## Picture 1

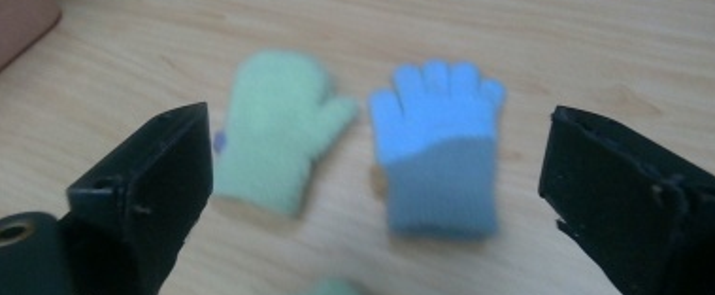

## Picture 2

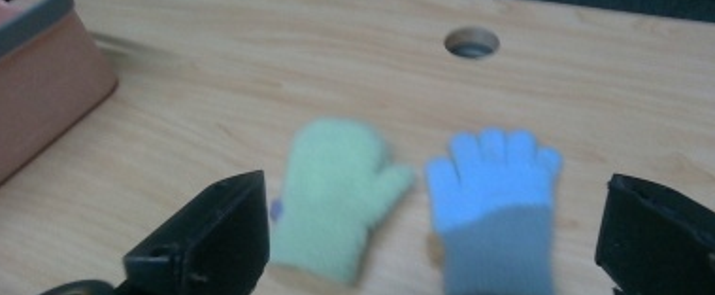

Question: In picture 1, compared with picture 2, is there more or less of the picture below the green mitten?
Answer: more

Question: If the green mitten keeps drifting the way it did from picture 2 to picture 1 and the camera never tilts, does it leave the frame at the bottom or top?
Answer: top

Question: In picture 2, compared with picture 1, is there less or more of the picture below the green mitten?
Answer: less

